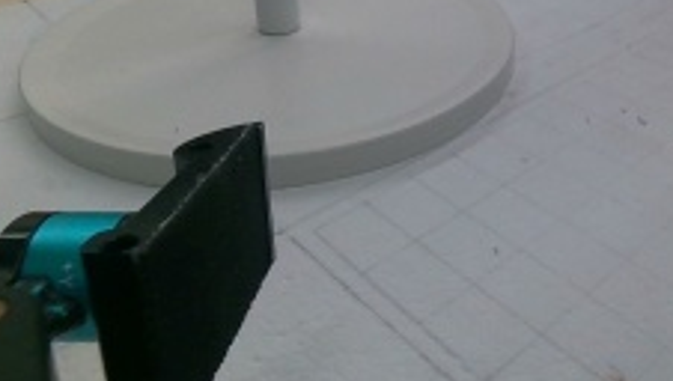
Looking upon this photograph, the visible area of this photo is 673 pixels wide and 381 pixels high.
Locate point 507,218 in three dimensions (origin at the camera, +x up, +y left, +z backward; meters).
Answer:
(-0.009, -0.053, -0.197)

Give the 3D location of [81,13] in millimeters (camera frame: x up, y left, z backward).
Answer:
(86, 121, -328)

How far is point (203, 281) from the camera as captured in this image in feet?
0.284

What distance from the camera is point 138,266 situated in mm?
71

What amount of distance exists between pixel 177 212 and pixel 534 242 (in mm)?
133

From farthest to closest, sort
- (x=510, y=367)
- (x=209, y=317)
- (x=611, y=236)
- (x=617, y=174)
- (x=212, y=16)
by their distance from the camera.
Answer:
(x=212, y=16) > (x=617, y=174) > (x=611, y=236) > (x=510, y=367) > (x=209, y=317)

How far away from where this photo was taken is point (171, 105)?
24.8 cm

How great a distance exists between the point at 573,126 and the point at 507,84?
39 millimetres

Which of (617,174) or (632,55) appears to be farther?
(632,55)

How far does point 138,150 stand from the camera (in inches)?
8.84

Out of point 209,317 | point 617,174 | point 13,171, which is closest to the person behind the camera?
point 209,317

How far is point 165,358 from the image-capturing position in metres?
0.077

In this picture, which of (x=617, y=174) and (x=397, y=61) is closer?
(x=617, y=174)

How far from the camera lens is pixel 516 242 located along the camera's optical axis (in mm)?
188

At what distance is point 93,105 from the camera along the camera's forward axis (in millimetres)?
252

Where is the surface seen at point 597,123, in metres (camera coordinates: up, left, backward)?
(0.025, -0.100, -0.235)

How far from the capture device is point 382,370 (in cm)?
15.9

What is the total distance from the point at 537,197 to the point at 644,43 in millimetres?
136

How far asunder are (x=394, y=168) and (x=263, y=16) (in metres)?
0.108

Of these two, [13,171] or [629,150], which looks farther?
[13,171]

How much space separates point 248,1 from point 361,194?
15.8 cm

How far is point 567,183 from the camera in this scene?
0.209m

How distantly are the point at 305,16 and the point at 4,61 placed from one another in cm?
13.6
